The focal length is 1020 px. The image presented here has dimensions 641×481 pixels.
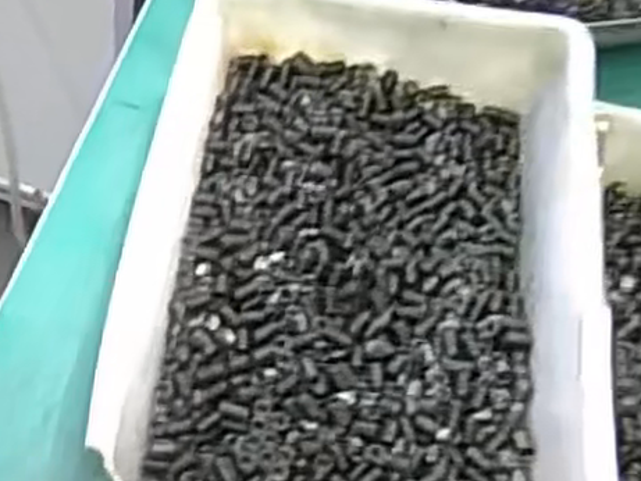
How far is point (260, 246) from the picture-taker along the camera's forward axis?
1.098 ft

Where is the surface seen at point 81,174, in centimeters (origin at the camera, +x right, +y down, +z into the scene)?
(-8.9, -2.4, 37.2)

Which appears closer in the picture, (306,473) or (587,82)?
(306,473)

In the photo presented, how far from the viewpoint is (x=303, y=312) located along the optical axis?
1.069ft

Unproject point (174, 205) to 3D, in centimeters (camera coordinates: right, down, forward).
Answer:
(-4.8, -1.2, 33.1)

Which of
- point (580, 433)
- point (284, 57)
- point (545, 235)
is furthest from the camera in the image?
point (284, 57)

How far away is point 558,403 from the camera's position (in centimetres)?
31.4

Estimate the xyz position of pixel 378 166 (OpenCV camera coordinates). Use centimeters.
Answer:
(2.1, -2.7, 37.0)

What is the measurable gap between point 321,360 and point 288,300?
2.2 centimetres

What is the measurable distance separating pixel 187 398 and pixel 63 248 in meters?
0.077

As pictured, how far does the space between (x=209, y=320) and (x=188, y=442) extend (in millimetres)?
38

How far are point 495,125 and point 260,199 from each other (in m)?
0.103

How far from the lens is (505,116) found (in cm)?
39.3

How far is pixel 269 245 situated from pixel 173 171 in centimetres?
4.0

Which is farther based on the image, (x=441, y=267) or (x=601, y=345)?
(x=441, y=267)

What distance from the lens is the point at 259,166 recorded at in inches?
13.83

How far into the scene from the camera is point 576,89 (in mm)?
354

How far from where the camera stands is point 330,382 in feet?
1.045

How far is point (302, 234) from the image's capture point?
0.341 meters

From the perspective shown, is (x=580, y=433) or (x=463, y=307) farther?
(x=463, y=307)

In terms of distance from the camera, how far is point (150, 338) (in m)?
0.308

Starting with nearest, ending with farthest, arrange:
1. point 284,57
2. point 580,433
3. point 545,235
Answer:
point 580,433
point 545,235
point 284,57
